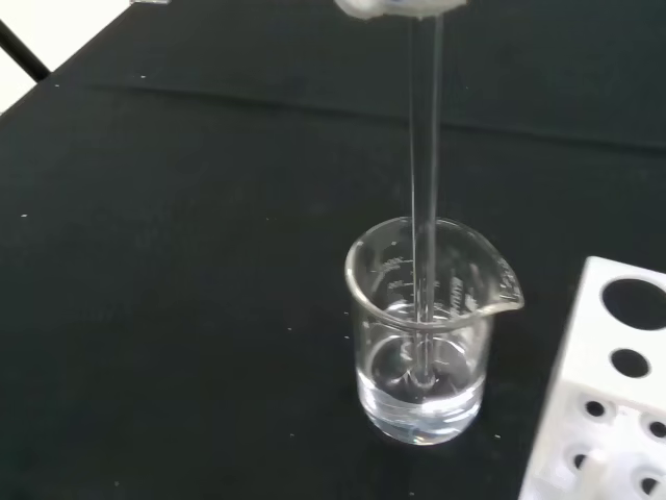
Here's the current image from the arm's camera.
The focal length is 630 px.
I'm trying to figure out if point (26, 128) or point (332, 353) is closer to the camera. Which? That's point (332, 353).
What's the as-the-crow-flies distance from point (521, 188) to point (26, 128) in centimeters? The distance is about 41.1 centimetres.
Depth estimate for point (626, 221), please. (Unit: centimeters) 42.8 centimetres from the camera.
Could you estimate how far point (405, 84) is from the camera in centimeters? The camera is 56.4 centimetres from point (405, 84).
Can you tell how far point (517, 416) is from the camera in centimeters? About 33.0 centimetres.
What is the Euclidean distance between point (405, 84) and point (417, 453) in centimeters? It's about 35.0 centimetres.
